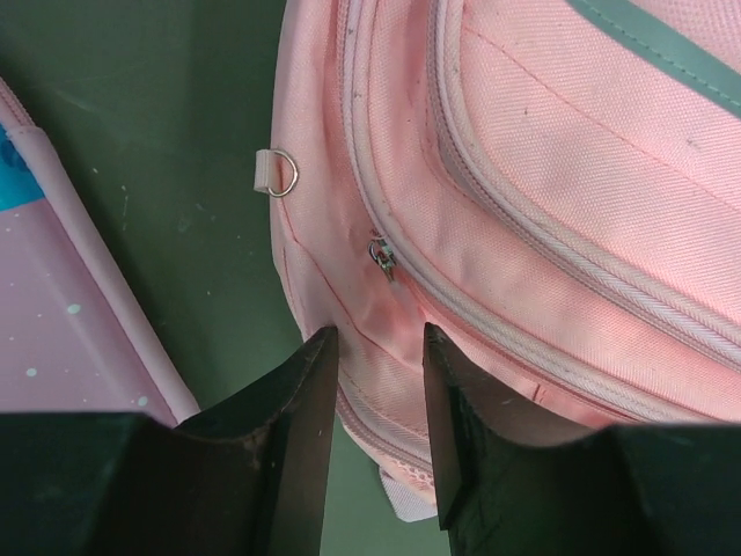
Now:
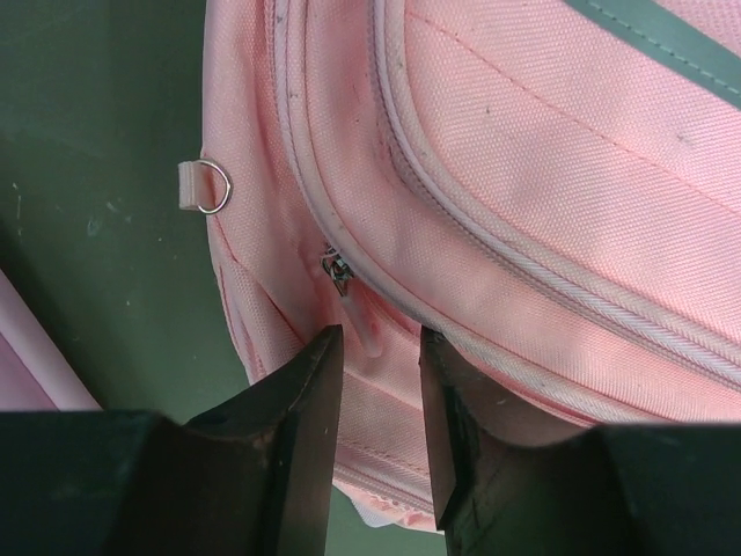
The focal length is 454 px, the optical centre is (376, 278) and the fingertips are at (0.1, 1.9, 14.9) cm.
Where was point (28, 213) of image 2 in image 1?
[132, 211]
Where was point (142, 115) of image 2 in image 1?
[227, 126]
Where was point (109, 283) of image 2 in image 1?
[195, 274]
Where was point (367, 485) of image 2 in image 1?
[409, 462]
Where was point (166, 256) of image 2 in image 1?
[243, 252]
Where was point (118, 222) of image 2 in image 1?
[204, 221]
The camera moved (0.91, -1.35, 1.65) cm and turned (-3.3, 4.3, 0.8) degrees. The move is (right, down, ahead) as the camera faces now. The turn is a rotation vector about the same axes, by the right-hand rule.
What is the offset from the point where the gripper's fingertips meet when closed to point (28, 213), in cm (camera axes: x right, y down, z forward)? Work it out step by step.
In image 1: (132, 211)
Lens distortion: small
With the camera's turn undone = (132, 211) rotated by (3.3, -4.3, -0.8) degrees = (82, 184)
Disparity in x = 82 − 28 = 54 px
Pixels from centre = 82 − 376 = -294 px
Depth = (focal length × move right − pixels from centre × move ahead) ÷ disparity = (454 × 0.91 − (-294) × 1.65) ÷ 54 = (413.14 − (-485.1)) ÷ 54 = 898.24 ÷ 54 = 16.6 cm
Right of the camera ≈ -12.9 cm
Down from the camera ≈ -2.4 cm
From the fingertips = (right, down, depth) − fingertips = (-12.9, -2.4, 16.6) − (0.1, 1.9, 14.9) = (-13.0, -4.3, 1.7) cm
Between the fingers? no
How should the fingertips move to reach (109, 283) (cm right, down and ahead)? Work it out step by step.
In image 1: (195, 274)
Lens distortion: small
With the camera's turn undone = (195, 274) rotated by (3.3, -4.3, -0.8) degrees = (154, 250)
Disparity in x = 154 − 109 = 45 px
Pixels from centre = 154 − 376 = -222 px
Depth = (focal length × move right − pixels from centre × move ahead) ÷ disparity = (454 × 0.91 − (-222) × 1.65) ÷ 45 = (413.14 − (-366.3)) ÷ 45 = 779.44 ÷ 45 = 17.3 cm
Right of the camera = (x − centre x) × depth ÷ focal length = (109 − 376) × 17.3 ÷ 454 = -10.2 cm
Down from the camera = (y − centre y) × depth ÷ focal length = (283 − 278) × 17.3 ÷ 454 = 0.2 cm
From the fingertips = (right, down, depth) − fingertips = (-10.2, 0.2, 17.3) − (0.1, 1.9, 14.9) = (-10.3, -1.7, 2.4) cm
Between the fingers? no
